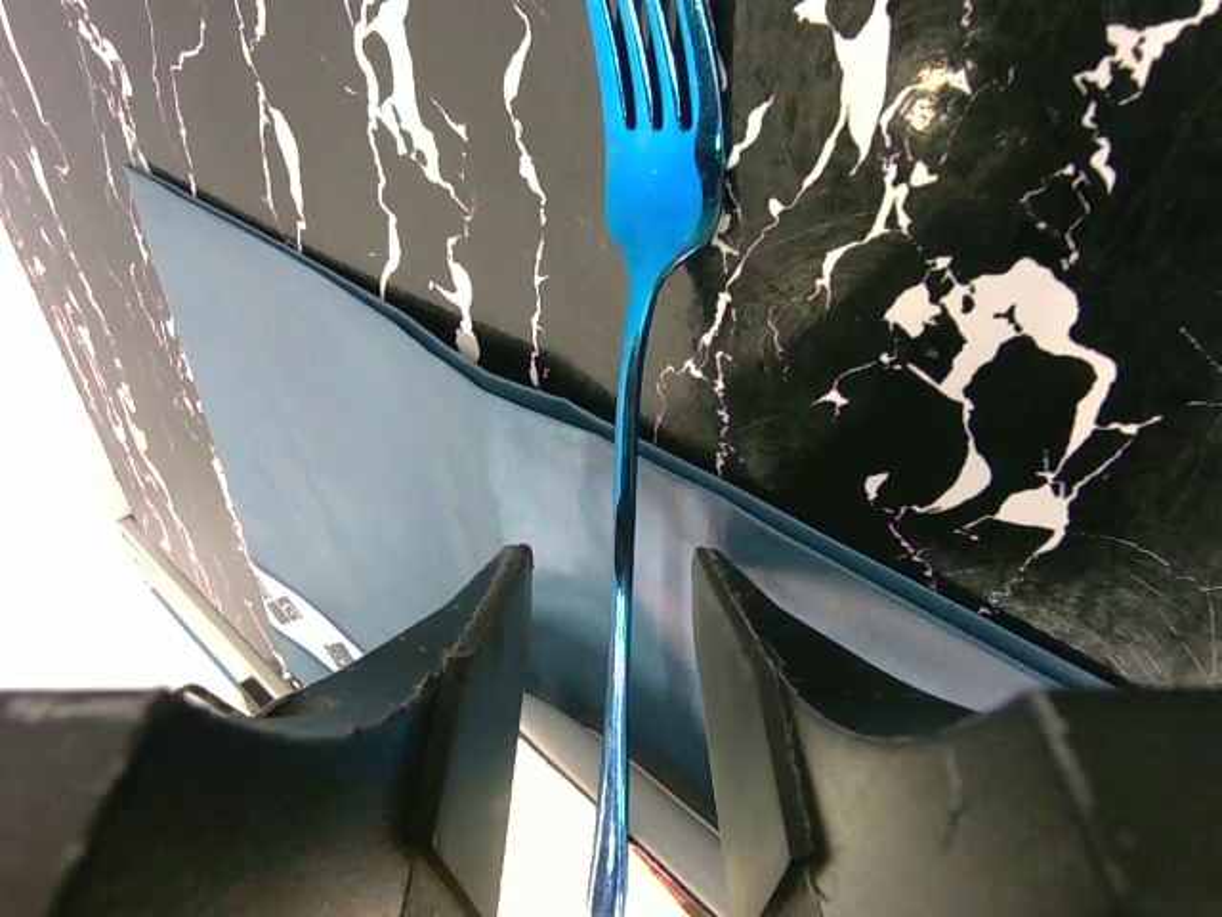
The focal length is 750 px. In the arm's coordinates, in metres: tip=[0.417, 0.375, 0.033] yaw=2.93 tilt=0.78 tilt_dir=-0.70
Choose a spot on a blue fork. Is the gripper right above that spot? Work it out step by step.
Blue fork: pixel (655, 56)
Where the gripper would land: (615, 560)
Error right in the picture ~ 0.001 m
Error up in the picture ~ 0.088 m
Picture right, in the arm's axes = (cos(yaw), sin(yaw)) = (cos(2.93), sin(2.93)) = (-0.978, 0.210)
Picture up, in the arm's axes = (-sin(yaw), cos(yaw)) = (-0.210, -0.978)
Move = error right * picture right + error up * picture up = 0.001 * (-0.978, 0.210) + 0.088 * (-0.210, -0.978) = (-0.019, -0.086) m
Target = tip + move = (0.417, 0.375) + (-0.019, -0.086) = (0.398, 0.289) m
Distance to move = sqrt((-0.019)**2 + (-0.086)**2) = 0.088 m
Lined up (within 0.02 m)? 0.088 >= 0.02, so no
